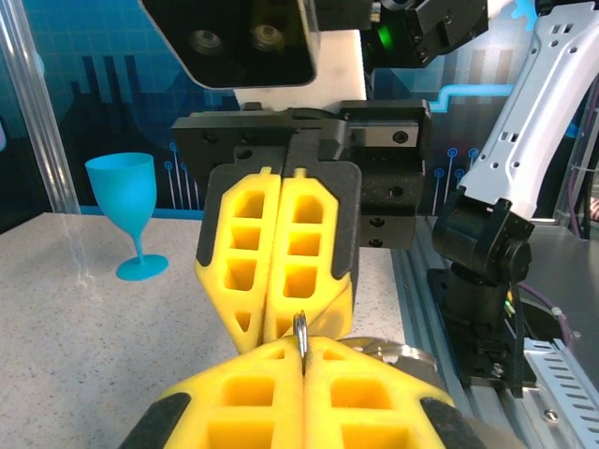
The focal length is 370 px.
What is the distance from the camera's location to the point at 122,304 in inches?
18.49

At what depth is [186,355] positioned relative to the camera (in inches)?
15.18

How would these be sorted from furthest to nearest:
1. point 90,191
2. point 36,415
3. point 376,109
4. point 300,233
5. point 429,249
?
point 90,191
point 429,249
point 36,415
point 376,109
point 300,233

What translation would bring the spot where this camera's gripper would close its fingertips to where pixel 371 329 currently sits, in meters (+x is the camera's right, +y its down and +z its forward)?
(0.081, 0.087, 0.325)

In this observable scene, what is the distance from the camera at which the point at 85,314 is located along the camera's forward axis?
45.0 cm

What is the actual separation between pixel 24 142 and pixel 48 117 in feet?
0.22

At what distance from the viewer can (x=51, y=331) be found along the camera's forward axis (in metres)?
0.42

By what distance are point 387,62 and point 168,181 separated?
64.1 centimetres

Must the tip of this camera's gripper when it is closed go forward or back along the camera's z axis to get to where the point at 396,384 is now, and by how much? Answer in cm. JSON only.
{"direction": "back", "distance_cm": 2.5}

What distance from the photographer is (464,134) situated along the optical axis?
649mm

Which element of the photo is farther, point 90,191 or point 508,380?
point 90,191

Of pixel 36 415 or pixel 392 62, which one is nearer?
pixel 392 62

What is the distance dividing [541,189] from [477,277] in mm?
399

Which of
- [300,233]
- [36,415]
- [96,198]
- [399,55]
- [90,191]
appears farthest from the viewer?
[90,191]

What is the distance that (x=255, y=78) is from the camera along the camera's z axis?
106 mm

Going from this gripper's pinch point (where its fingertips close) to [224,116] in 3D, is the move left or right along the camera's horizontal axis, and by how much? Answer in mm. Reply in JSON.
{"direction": "left", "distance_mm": 31}

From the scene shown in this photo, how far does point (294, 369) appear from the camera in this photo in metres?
0.07

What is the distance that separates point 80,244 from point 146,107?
290 millimetres

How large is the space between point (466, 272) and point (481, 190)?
9.2 cm

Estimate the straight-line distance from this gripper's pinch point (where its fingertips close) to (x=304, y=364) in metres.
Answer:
0.02

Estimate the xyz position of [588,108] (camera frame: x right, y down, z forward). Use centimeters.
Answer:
(47.2, -19.0, 58.9)

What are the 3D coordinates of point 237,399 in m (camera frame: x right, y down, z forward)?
(-0.013, 0.036, 0.074)

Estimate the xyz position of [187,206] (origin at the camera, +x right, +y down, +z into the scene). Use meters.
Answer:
(-0.241, -0.038, 0.785)

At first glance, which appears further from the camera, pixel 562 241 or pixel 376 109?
pixel 562 241

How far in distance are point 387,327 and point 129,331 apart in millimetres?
300

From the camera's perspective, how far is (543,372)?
0.35 m

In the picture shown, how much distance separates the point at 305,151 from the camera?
0.13m
